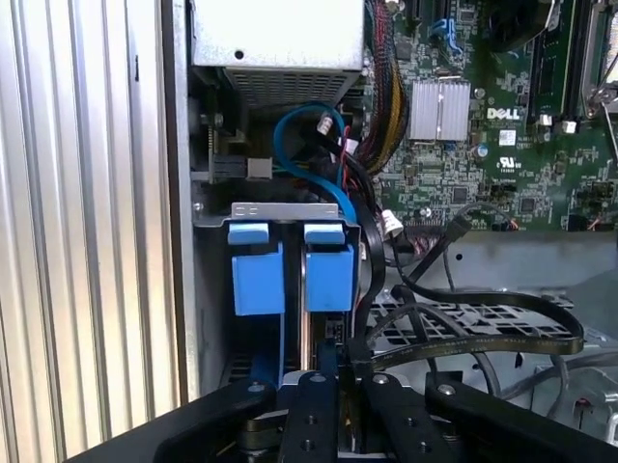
If I drew a straight line from the point at <266, 222> to the point at <358, 184>, how long would it be? Measure in mm. No need to be exact. around 81 mm
How far off is the point at <554, 218> from whoever took this picture? Measure in mm. No need to be exact. around 312 mm
dist the point at <554, 218> to the point at <244, 324>? Measure in mm. No need to be exact. around 268 mm
Measure the straight-line distance from the point at <77, 298> to the point at <302, 85>. Measure in mm. No need to be exact. around 268 mm
Determine whether the point at <266, 222> or the point at <358, 184> is closer to the camera. the point at <266, 222>
Depth comparison between the point at <255, 121> and the point at <302, 85>: which is farther? the point at <255, 121>
Give me the depth of the point at <244, 324>. Measure in mm. No need to be exact. around 303 mm
Does the gap between the lens and the point at <77, 298> exceed 500 mm? no
